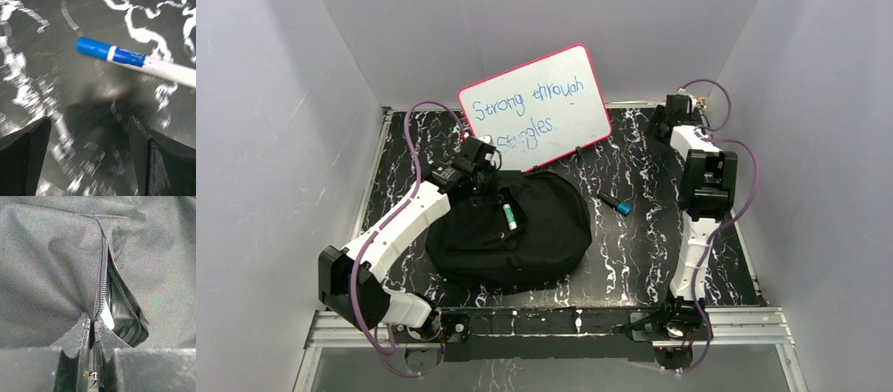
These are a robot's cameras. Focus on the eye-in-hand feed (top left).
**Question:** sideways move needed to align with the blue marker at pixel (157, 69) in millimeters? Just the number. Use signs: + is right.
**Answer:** 63

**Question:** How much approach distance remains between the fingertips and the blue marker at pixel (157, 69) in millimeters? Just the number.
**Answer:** 42

